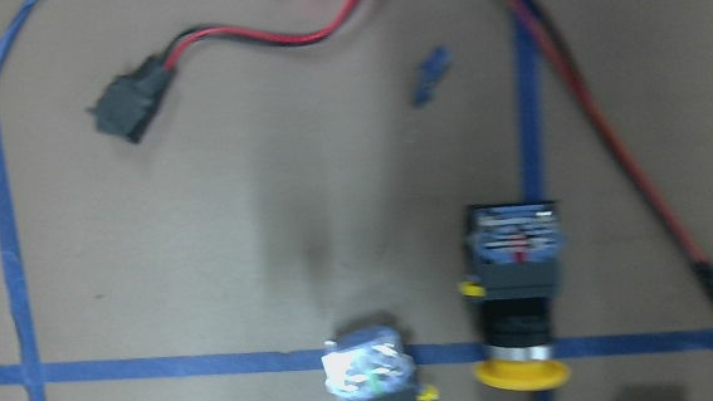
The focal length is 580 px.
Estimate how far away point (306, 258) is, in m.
0.268
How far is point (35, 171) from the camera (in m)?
0.264
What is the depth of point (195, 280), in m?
0.271
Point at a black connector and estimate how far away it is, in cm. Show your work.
Location: (128, 103)
Edge pixels: (111, 133), (154, 56)
Apparent span = √((154 - 111)² + (133 - 56)²) = 88 px
Real span ≈ 3.7 cm
Depth = focal length × real span / apparent span = 580 × 3.7 / 88 = 24.4 cm
